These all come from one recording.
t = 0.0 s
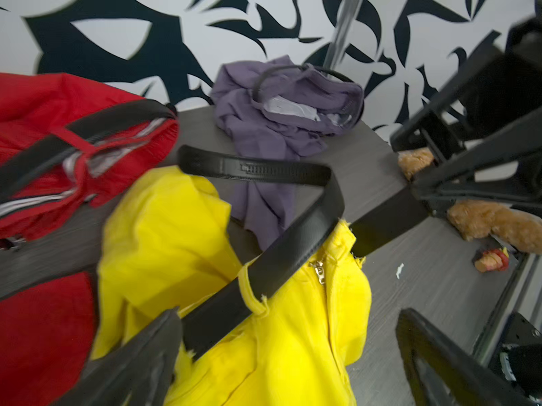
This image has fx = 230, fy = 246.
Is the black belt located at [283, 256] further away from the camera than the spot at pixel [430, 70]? No.
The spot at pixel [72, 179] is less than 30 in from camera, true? Yes.
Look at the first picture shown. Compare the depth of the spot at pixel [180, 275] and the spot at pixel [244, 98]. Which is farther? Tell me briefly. Looks like the spot at pixel [244, 98].
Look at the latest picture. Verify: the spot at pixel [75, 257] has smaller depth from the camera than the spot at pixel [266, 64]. Yes.
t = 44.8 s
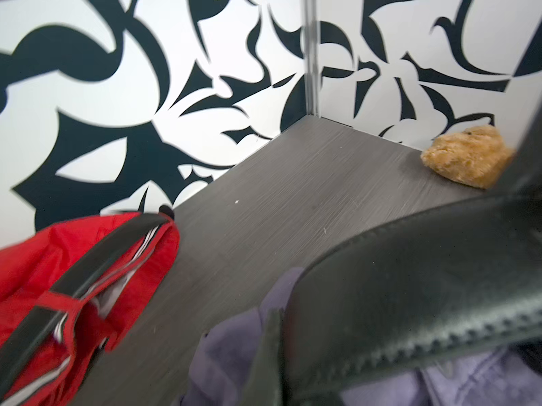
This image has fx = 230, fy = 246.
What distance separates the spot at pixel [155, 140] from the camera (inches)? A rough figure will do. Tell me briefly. Maybe 20 in.
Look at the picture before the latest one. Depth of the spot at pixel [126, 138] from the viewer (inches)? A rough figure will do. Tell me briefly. Roughly 13 in.
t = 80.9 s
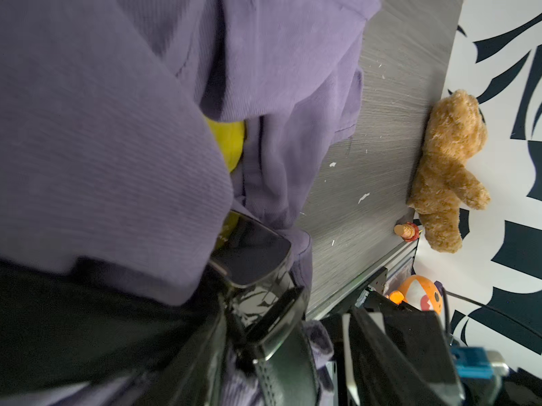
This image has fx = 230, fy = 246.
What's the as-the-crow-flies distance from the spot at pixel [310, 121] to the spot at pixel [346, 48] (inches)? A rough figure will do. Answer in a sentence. My estimate is 2 in.
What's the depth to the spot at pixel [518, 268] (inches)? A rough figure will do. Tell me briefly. Estimated at 19 in.
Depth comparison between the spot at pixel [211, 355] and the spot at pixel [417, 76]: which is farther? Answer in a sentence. That's the spot at pixel [417, 76].
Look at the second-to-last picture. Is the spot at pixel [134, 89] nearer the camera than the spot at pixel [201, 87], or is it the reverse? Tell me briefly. Looks like the spot at pixel [134, 89].
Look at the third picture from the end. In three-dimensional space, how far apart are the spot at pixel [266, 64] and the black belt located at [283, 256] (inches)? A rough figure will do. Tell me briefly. Roughly 22 in in a straight line.
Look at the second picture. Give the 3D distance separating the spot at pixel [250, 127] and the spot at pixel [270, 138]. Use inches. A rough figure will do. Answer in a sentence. My estimate is 4 in.
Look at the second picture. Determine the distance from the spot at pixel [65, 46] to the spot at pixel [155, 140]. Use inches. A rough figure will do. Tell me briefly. Looks like 7 in.
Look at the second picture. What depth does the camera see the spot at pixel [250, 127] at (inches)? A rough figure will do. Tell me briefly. Depth: 26 in.
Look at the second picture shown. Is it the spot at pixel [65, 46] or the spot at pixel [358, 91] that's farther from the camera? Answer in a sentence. I'd go with the spot at pixel [358, 91].
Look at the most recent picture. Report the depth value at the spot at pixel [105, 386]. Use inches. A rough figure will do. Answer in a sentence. It's roughly 3 in from the lens.
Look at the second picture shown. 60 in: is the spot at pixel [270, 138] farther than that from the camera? No.
